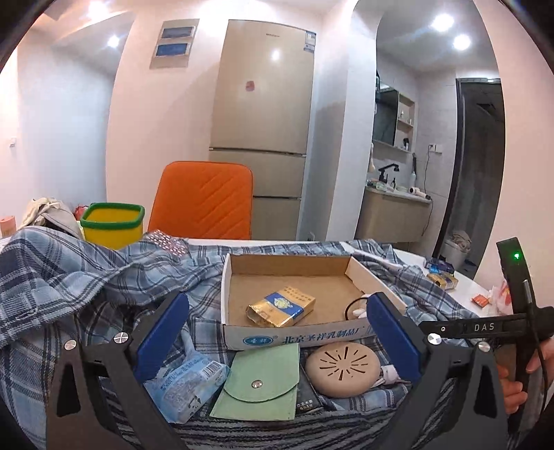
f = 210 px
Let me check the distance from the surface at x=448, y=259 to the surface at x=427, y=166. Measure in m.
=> 1.05 metres
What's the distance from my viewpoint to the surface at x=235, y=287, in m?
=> 0.33 metres
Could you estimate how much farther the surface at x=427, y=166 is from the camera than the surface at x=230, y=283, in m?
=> 1.35 metres
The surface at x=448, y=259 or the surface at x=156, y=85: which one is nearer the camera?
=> The surface at x=156, y=85
